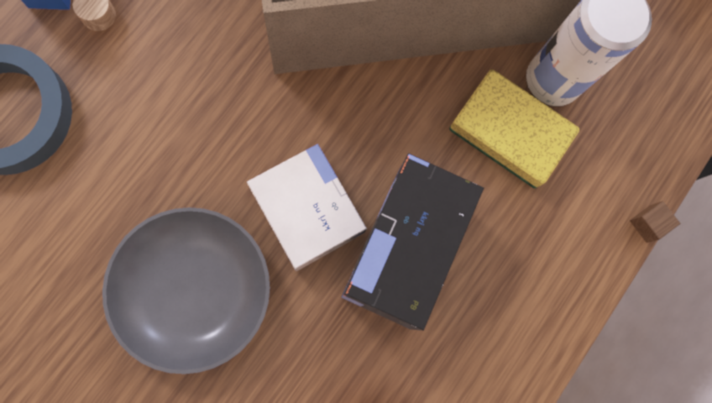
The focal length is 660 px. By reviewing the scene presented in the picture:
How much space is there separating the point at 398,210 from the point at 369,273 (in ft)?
0.173

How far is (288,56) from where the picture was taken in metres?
0.558

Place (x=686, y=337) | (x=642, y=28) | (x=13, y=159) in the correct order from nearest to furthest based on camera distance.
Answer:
(x=642, y=28) < (x=13, y=159) < (x=686, y=337)

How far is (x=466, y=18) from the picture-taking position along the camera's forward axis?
1.754 feet

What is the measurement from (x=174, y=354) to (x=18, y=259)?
6.12 inches

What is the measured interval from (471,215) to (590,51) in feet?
0.489

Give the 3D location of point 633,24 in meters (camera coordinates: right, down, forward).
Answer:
(0.199, -0.127, 0.473)

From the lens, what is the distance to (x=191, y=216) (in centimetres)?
54.4

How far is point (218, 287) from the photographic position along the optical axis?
55.1cm

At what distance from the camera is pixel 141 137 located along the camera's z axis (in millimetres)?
574

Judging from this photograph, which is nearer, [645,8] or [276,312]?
[645,8]

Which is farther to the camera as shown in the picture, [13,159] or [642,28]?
[13,159]

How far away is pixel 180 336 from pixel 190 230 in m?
0.087

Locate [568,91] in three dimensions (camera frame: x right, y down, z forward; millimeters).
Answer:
(180, -93, 560)

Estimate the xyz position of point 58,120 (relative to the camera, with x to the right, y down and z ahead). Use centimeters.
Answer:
(-24.8, -6.7, 54.8)

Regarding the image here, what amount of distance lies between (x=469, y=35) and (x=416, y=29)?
0.188 ft

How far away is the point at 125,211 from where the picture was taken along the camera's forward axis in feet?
1.845

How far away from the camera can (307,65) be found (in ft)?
1.916

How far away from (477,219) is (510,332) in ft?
0.329

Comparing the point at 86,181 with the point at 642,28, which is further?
the point at 86,181

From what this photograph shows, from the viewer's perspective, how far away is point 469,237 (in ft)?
1.888

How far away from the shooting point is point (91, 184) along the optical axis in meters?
0.565

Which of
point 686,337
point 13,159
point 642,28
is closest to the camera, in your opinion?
point 642,28
